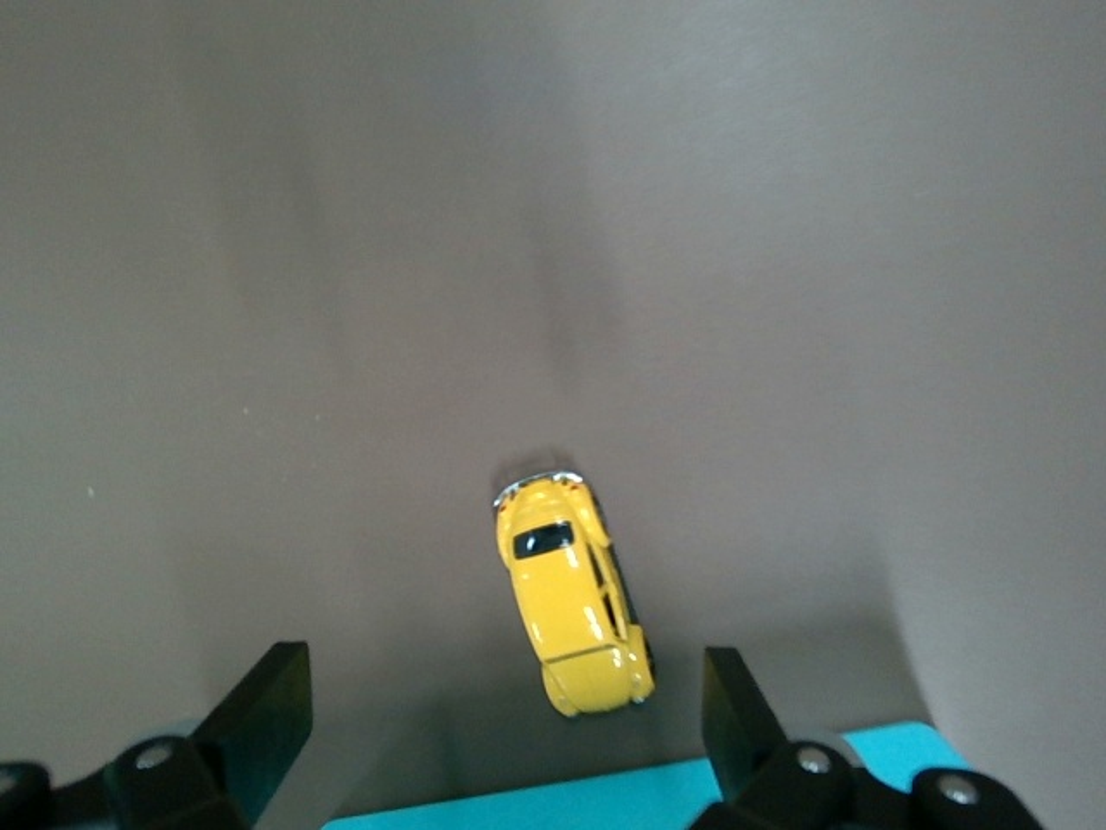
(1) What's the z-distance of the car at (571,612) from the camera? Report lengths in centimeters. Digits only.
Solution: 27.4
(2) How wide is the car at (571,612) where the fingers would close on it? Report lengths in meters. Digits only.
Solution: 0.045
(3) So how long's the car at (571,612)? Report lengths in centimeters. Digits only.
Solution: 10.3
